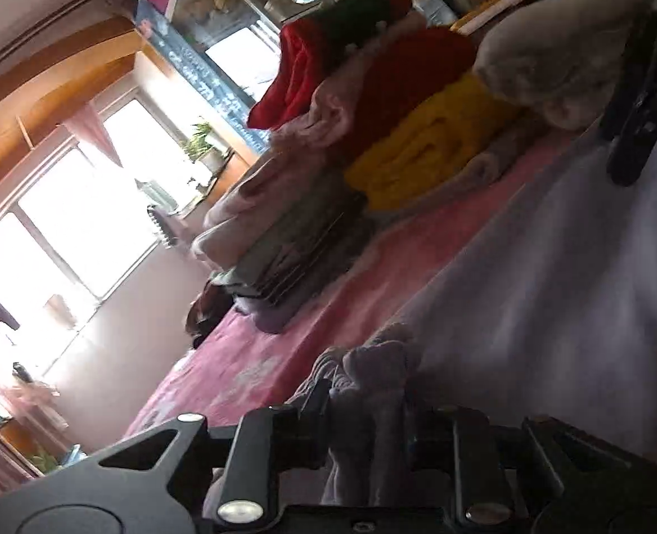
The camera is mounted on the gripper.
Prompt: From where the camera stands, is the spot at (x=414, y=432) or the spot at (x=69, y=146) closer?
Response: Looks like the spot at (x=414, y=432).

Prompt: From where the camera stands, is the spot at (x=649, y=409) or the spot at (x=338, y=170) closer?
Response: Looks like the spot at (x=649, y=409).

Prompt: From where the camera stands, is the spot at (x=610, y=297) or the spot at (x=107, y=147) closer?
Response: Looks like the spot at (x=610, y=297).

Prompt: What's the distance to the spot at (x=127, y=324) from the camera position?
Response: It's roughly 294.5 cm from the lens.

Prompt: What distance is there between the spot at (x=649, y=409) and the spot at (x=69, y=146)?
Response: About 379.8 cm apart.

Prompt: dist the spot at (x=107, y=147) to the spot at (x=127, y=324)?
Response: They're about 144.5 cm apart.

Prompt: How far do you reckon the spot at (x=414, y=432) is from the spot at (x=338, y=170)?
Response: That's roughly 40.5 cm.

